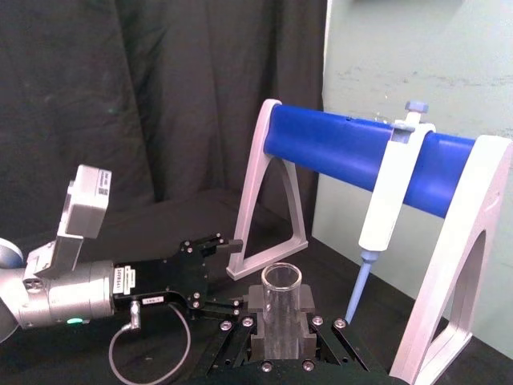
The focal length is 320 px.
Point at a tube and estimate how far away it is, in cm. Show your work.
Position in the image: (280, 277)
Opposite edges: (263, 310), (299, 310)
Span in pixels = 299 − 263 = 36 px
Real span ≈ 1.6 cm
Distance = focal length × real span / span in pixels = 320 × 1.6 / 36 = 14.2 cm
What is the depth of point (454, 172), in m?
0.266
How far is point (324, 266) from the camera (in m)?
0.545
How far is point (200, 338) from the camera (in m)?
0.407
